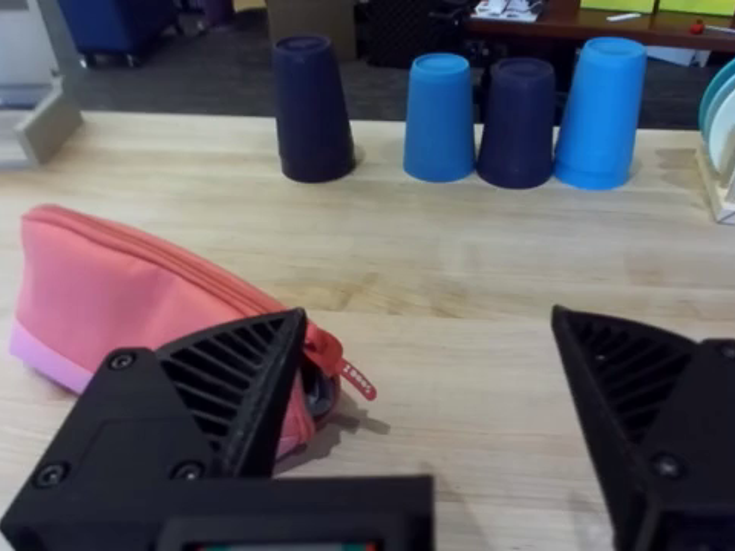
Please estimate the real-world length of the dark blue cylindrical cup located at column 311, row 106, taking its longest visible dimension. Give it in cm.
13
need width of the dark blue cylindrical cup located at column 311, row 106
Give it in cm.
6
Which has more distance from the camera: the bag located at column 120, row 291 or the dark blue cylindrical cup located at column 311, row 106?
dark blue cylindrical cup
